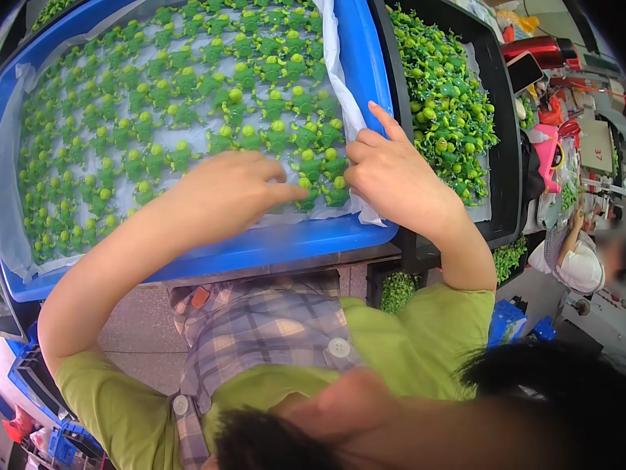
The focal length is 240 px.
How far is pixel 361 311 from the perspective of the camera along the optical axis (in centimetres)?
30.6

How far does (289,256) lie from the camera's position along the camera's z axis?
0.762 ft

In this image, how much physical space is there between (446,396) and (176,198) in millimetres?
294

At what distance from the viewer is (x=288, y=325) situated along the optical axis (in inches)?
9.93

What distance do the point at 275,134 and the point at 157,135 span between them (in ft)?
0.50

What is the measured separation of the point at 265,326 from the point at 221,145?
0.21 m

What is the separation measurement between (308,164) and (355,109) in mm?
89

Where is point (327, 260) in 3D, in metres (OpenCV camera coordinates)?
(0.022, 0.037, 0.356)

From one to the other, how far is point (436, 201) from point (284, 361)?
0.644ft

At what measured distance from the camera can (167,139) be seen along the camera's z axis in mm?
245

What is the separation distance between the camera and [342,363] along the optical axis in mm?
217

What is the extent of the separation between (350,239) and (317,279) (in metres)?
0.20

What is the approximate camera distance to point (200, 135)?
0.26 metres

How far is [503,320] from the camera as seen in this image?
4.777ft

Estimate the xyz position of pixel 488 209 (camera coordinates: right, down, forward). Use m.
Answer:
(0.370, -0.057, 0.406)

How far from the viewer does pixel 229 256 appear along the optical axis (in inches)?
8.80

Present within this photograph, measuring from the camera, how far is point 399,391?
0.19m

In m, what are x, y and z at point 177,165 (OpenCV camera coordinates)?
(-0.155, -0.083, 0.240)
